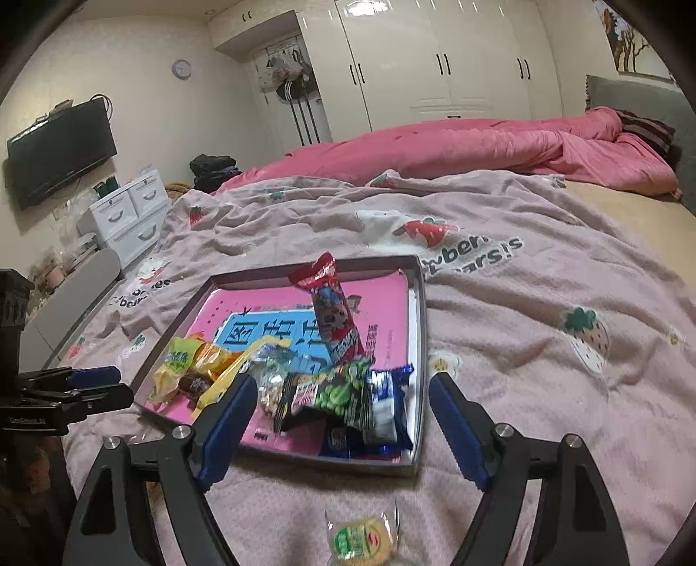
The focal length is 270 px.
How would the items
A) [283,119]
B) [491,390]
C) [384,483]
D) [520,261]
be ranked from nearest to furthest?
[384,483]
[491,390]
[520,261]
[283,119]

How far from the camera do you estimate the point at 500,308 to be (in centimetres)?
22.3

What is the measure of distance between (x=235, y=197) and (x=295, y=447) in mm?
666

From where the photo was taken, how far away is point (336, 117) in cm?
210.7

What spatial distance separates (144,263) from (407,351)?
0.691m

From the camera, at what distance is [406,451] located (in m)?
0.153

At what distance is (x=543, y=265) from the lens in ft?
0.762

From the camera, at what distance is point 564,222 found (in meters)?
0.294

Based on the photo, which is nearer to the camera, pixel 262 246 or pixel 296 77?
pixel 262 246

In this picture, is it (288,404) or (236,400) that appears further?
(288,404)

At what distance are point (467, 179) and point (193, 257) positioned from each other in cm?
57.2

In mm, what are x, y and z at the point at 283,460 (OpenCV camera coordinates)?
(-45, 113, 166)

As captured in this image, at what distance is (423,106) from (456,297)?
2.477 meters

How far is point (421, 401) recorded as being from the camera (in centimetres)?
17.2

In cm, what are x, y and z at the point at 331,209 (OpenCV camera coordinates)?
(-2.6, -18.5, 49.9)

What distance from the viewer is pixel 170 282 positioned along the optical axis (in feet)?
1.426

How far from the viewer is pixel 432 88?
171.6 cm
